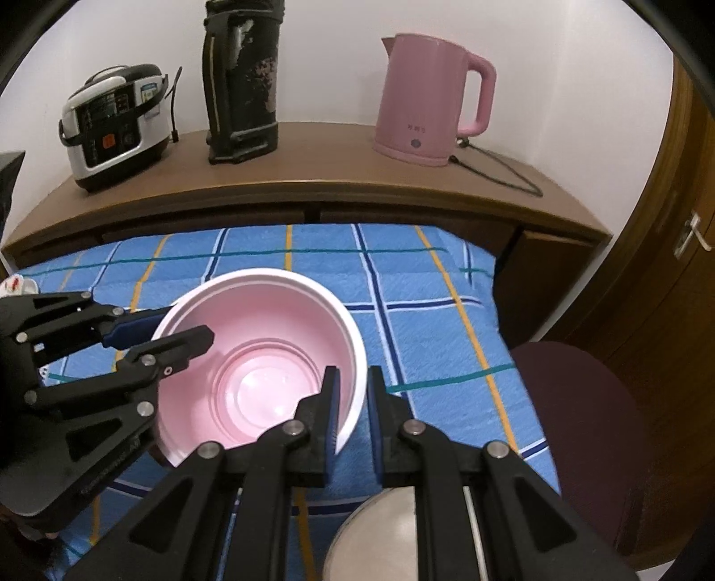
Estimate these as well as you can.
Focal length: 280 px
(1) what is distance of point (246, 456) to the camera
Report lengths in metres. Round it.
Solution: 0.07
(2) What's the range from the camera to the wooden sideboard located at (313, 187)? Report lengths in metres. Round it.
Solution: 0.31
